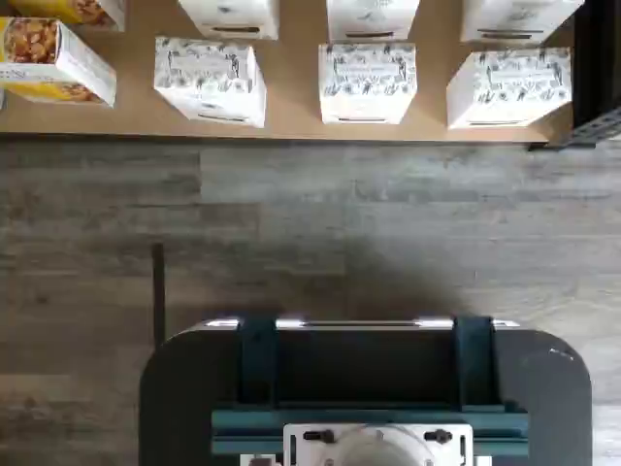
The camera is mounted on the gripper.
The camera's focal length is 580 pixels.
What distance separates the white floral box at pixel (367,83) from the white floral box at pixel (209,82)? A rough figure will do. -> 200 millimetres.
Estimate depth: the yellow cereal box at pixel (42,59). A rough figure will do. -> 737 millimetres.
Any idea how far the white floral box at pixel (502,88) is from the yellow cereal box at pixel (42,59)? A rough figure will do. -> 575 millimetres.
